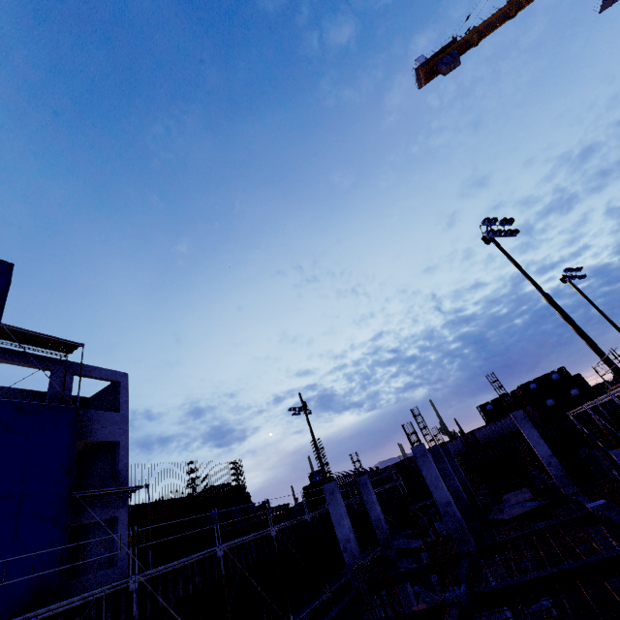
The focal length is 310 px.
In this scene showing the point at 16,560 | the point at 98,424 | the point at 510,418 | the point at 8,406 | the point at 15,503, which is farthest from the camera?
the point at 510,418

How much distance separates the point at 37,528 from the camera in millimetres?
12492

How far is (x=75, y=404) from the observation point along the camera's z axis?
21688 millimetres

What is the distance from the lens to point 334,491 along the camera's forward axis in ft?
51.0

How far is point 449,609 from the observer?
26.1 ft

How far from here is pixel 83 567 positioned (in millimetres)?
17141

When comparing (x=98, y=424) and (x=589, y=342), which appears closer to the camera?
(x=589, y=342)

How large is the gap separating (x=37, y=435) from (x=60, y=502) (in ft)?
10.3

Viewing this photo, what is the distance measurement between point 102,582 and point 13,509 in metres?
5.98

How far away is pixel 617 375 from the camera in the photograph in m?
15.5

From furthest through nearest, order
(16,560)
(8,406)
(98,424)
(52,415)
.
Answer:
(98,424)
(52,415)
(8,406)
(16,560)

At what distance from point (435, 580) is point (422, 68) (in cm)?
6119

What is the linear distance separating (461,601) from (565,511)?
1892cm

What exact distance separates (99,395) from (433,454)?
75.3ft

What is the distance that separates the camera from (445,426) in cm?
5228

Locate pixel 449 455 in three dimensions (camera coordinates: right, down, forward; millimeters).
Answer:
(9964, 10450, 22219)

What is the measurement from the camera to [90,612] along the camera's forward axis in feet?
33.2

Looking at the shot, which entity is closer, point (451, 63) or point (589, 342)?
point (589, 342)

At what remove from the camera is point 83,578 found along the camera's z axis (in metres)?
14.2

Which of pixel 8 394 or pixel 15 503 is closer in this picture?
pixel 15 503

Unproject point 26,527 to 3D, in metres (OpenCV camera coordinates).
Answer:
(-11.20, 8.59, 12.25)

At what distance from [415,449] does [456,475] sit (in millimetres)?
10143

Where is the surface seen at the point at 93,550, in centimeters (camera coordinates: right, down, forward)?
(-1204, 1338, 1723)
